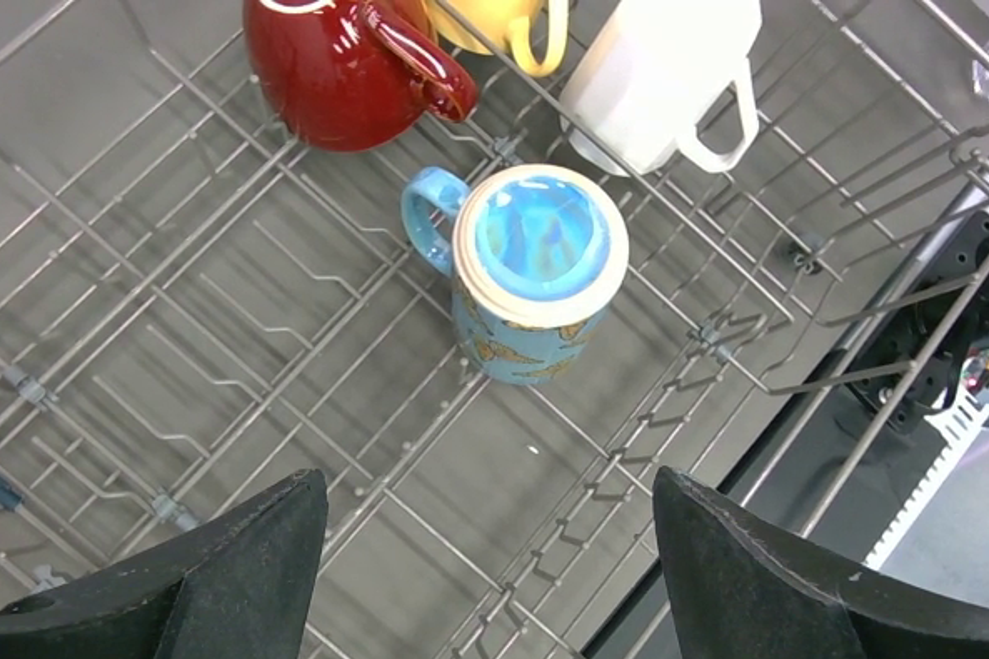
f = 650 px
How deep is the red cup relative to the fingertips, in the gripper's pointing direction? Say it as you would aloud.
Twenty-eight centimetres

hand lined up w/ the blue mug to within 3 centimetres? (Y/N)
N

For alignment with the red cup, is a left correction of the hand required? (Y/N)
Y

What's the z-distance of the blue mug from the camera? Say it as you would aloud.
Thirty centimetres

